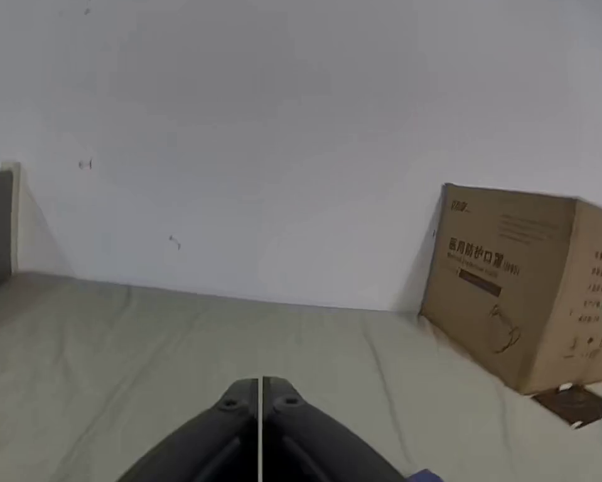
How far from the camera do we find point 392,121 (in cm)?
118.5

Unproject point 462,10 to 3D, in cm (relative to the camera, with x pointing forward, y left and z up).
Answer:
(114.9, -67.3, 89.9)

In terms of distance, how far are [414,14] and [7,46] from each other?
1.505 meters

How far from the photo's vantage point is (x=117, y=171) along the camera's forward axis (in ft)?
3.411

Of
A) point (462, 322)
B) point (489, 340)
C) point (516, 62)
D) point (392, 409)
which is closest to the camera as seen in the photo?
point (392, 409)

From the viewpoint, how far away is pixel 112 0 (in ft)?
3.027

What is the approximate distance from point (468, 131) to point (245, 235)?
36.41 inches

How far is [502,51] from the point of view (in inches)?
47.48

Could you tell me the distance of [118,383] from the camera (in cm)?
56.5

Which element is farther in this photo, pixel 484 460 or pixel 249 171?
pixel 249 171

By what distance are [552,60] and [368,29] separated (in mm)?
934

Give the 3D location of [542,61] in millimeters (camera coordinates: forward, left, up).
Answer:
(1242, -1099, 775)

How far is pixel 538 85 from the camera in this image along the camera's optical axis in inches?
49.58

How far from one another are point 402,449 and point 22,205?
1308 millimetres

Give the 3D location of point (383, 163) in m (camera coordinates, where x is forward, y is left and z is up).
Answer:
(1.205, -0.288, 0.267)

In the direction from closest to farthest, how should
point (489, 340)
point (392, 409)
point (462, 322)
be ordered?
point (392, 409) → point (489, 340) → point (462, 322)

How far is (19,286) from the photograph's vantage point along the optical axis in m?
0.859

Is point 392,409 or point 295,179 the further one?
point 295,179

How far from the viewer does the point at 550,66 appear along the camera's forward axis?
49.37 inches

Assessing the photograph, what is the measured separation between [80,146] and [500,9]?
5.697 feet

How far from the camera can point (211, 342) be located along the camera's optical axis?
82.2 centimetres

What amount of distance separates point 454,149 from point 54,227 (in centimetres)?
146.3

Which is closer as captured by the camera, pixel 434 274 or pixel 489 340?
pixel 489 340
